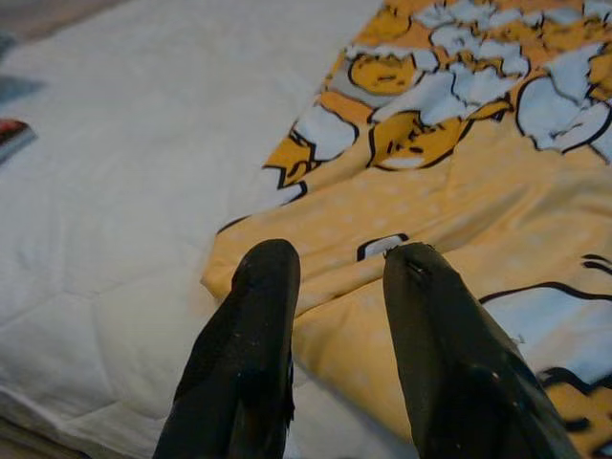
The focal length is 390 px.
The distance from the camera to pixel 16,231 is 16 in.
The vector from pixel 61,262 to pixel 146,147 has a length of 7 in.
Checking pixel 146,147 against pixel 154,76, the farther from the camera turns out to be pixel 154,76.
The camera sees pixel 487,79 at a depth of 21 in.
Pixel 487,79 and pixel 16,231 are 24 in apart.
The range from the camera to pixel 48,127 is 22 in.
